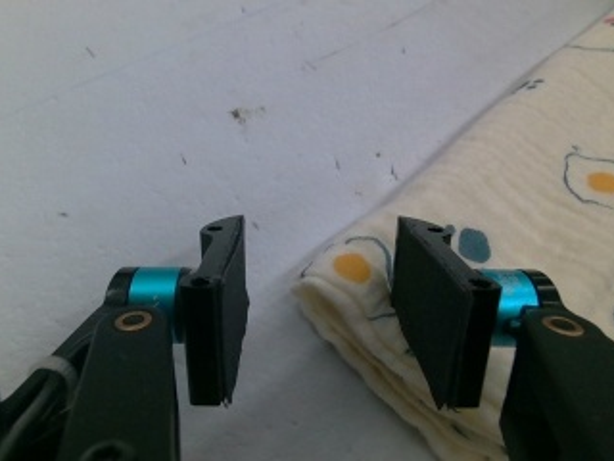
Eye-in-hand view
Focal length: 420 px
Input: Compute the depth of pixel <27, 279> in camera coordinates.
Output: Around 10.4 centimetres.
Input: Compute the depth of pixel <513, 168> in camera coordinates.
Output: Around 16.0 centimetres.
Input: Compute the depth of pixel <73, 120> in camera coordinates.
Output: Around 12.9 centimetres.
